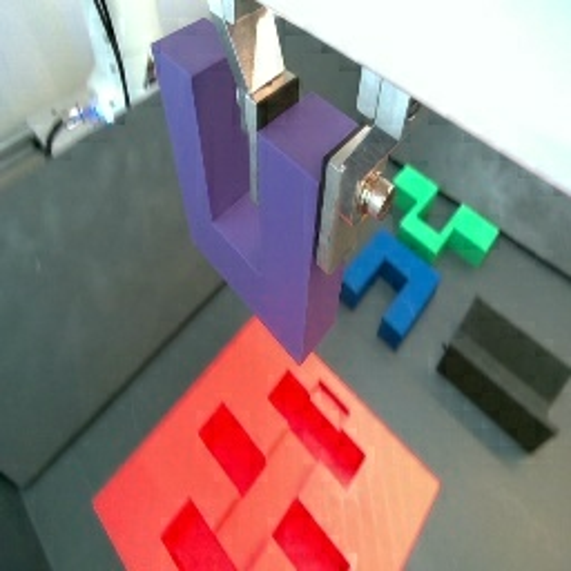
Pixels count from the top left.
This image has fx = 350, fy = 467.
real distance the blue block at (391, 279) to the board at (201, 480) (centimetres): 32.1
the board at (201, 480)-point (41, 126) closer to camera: board at (201, 480)
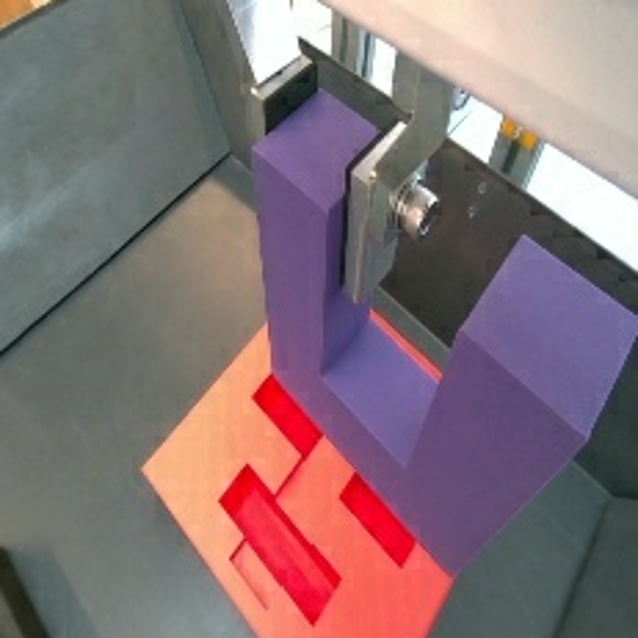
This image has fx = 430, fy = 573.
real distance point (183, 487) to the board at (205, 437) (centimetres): 3.6
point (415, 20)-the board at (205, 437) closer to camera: point (415, 20)
